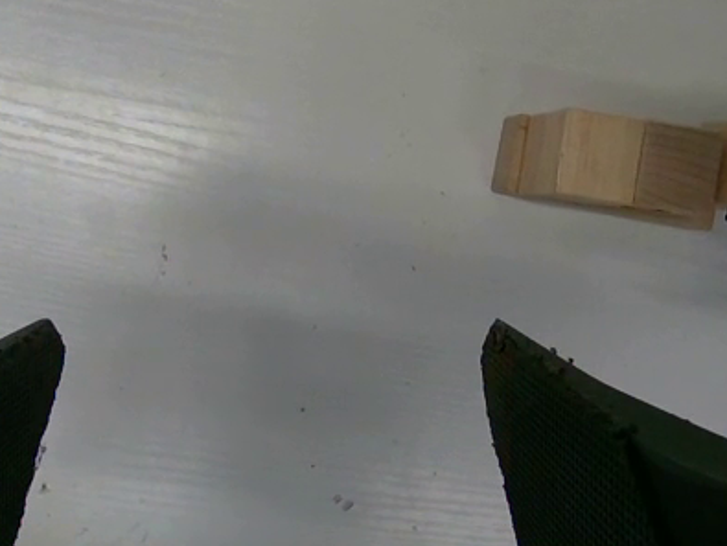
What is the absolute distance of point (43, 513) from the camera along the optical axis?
264 millimetres

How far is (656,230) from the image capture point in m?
0.31

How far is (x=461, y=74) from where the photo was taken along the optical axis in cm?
28.2

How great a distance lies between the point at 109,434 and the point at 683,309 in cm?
23.8

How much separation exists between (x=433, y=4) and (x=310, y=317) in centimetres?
12.9

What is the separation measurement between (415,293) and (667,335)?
111mm

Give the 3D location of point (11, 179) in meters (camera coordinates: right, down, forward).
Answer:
(-0.126, -0.034, 0.248)

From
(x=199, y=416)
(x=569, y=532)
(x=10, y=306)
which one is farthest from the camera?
(x=199, y=416)

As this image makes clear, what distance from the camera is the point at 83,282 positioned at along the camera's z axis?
0.847ft

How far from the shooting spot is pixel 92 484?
0.877 ft

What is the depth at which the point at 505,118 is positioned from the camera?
287 millimetres

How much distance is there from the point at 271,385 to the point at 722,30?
23.2 cm

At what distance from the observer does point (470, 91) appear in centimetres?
28.3

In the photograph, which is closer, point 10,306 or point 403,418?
point 10,306

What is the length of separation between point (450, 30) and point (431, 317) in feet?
0.37

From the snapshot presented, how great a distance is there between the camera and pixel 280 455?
0.28 m

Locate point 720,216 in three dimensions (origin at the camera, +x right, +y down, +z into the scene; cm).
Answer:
(14.8, -2.4, 31.3)

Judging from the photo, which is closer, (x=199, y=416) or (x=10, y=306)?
(x=10, y=306)

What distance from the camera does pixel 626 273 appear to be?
1.007 ft

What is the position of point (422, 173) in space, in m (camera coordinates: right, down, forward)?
(0.022, -0.039, 0.283)

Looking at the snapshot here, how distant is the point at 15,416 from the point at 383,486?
0.631 ft

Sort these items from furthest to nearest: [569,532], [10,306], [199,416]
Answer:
[199,416] → [10,306] → [569,532]
